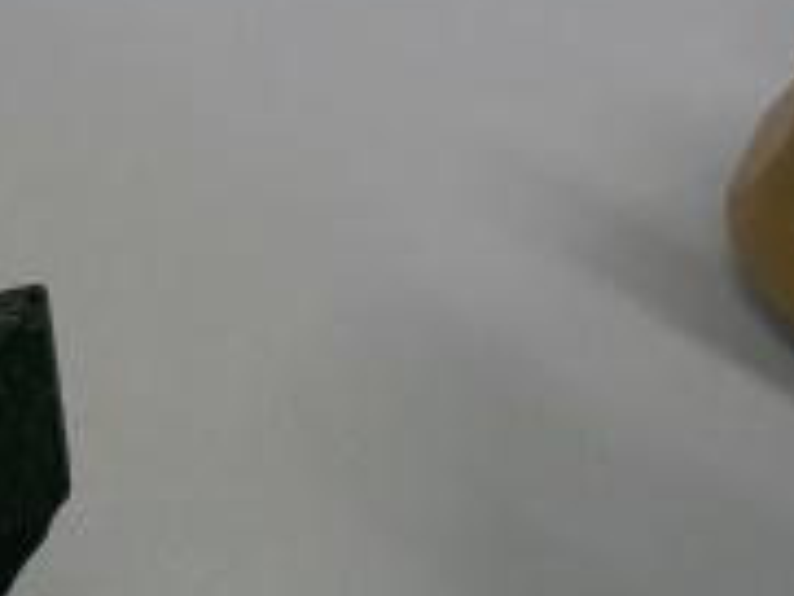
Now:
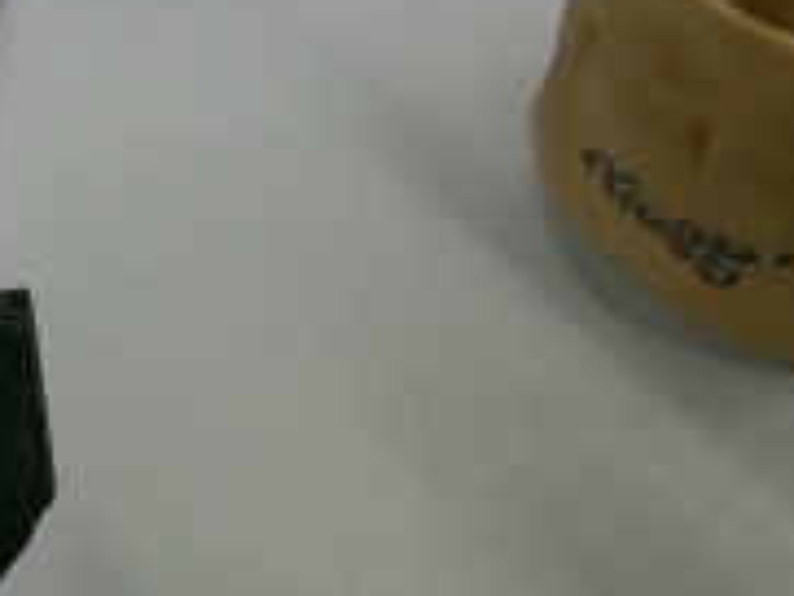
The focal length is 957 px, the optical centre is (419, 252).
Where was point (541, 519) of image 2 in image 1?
out of view
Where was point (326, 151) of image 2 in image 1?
out of view
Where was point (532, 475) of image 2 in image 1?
out of view
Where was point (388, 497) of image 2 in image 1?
out of view
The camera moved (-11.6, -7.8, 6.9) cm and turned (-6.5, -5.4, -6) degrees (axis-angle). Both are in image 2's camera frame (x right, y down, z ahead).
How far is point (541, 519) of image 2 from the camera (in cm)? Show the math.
Same point in image 1: out of view, so can't triangulate
Estimated depth ≈ 16.4 cm
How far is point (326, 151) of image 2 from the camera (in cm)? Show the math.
Same point in image 1: out of view, so can't triangulate
Estimated depth ≈ 20.8 cm
